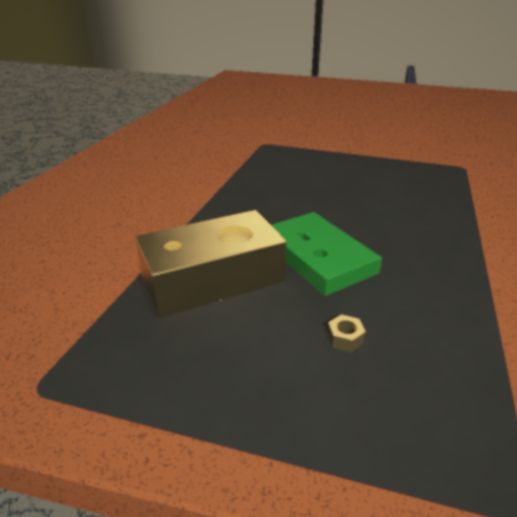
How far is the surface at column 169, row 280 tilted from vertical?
0°.
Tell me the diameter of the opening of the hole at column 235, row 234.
2.5 cm.
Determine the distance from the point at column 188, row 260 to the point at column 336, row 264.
10.3 cm.
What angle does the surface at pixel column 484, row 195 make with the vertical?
90°.
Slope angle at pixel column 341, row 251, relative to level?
0°.
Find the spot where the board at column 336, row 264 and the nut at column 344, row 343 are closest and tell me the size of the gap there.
3.2 cm.
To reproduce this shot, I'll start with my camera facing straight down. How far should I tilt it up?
56°.
